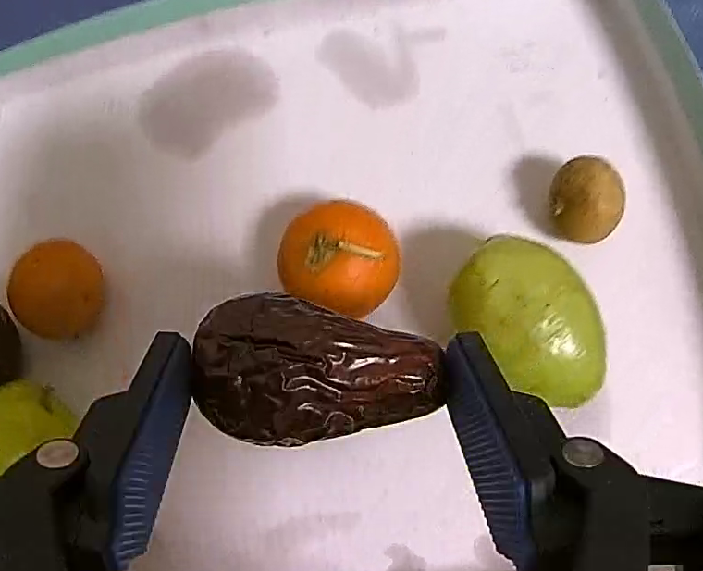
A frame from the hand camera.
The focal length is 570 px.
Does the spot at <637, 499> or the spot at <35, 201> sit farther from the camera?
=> That would be the spot at <35, 201>.
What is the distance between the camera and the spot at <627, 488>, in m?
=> Looks like 0.07 metres.
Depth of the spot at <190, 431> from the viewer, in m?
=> The depth is 0.18 metres.
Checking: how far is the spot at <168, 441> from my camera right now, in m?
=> About 0.10 metres.
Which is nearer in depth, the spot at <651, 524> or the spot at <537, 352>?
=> The spot at <651, 524> is in front.
